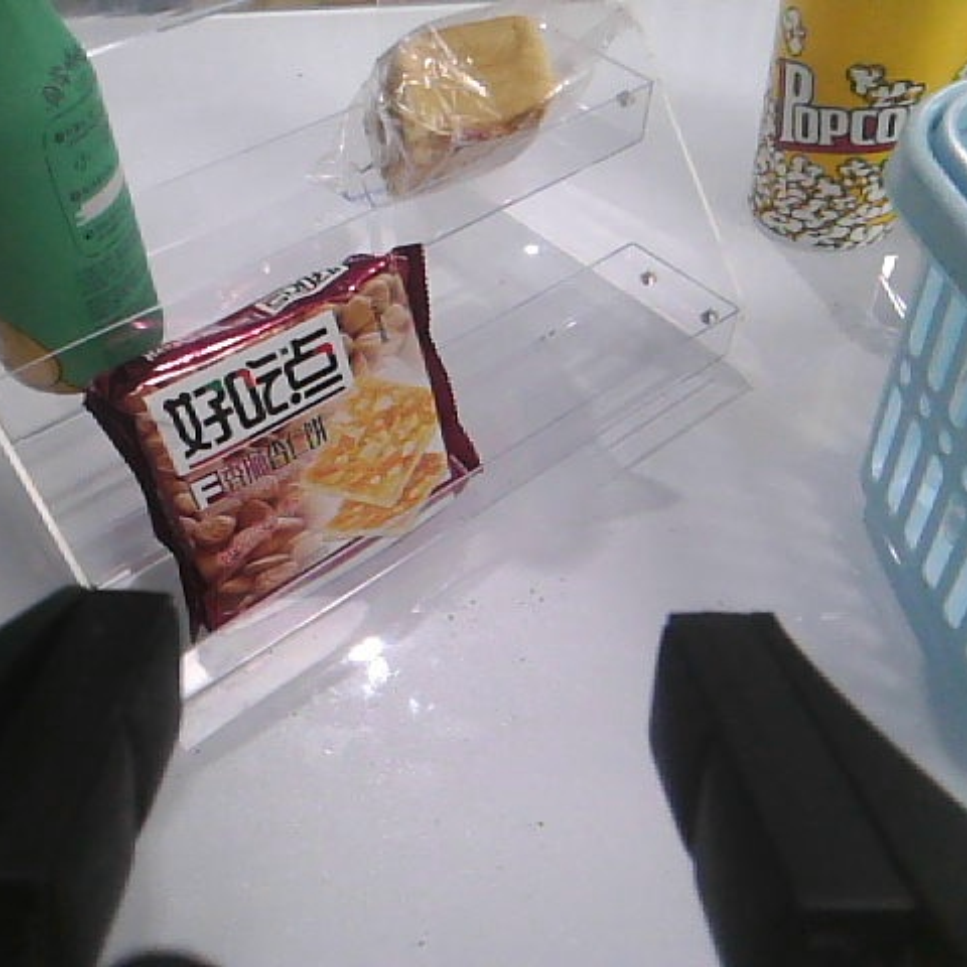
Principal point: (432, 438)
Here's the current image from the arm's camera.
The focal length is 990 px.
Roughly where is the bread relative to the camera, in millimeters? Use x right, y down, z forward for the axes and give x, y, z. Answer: [13, -144, 417]
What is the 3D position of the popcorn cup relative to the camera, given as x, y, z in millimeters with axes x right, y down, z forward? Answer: [213, -188, 503]
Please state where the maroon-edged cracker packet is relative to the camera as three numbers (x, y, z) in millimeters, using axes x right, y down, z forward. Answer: [-55, -2, 383]
